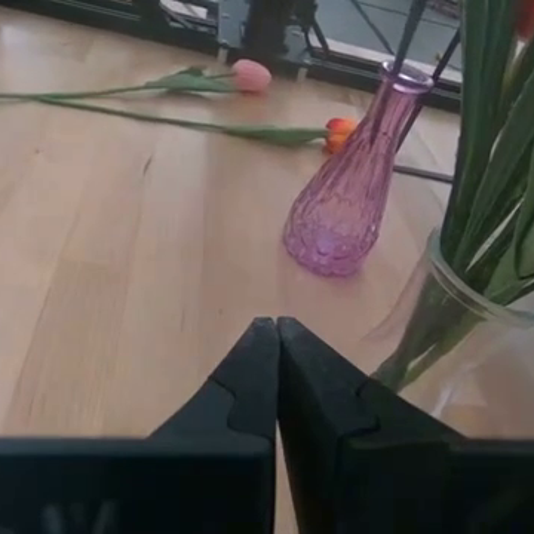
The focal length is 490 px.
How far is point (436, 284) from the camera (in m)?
0.16
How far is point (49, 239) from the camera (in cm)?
31.8
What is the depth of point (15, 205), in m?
0.33
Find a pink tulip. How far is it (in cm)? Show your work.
Pixel: (252, 74)
Endpoints: (233, 76), (270, 76)
Apparent size = 270 - 233 = 37 px
True size ~ 4.2 cm
Distance = focal length * true size / apparent size = 490 * 4.2 / 37 = 55.6 cm
